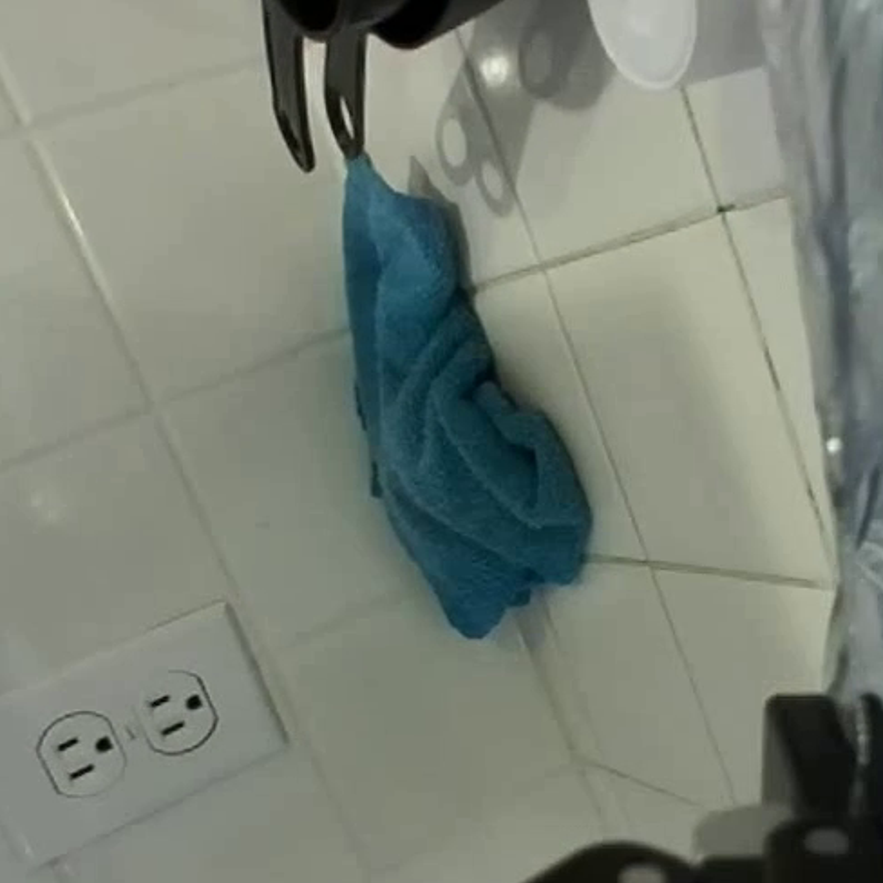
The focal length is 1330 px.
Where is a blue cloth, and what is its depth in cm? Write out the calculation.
Pixel: (471, 465)
Endpoints: (344, 223), (531, 593)
Apparent size = sqrt((531 - 344)^2 + (593 - 223)^2) = 415 px
True size: about 16.8 cm
Depth = focal length * true size / apparent size = 1330 * 16.8 / 415 = 53.8 cm
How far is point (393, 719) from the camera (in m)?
0.611
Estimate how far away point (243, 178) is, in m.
0.560
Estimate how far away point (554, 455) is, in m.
0.506
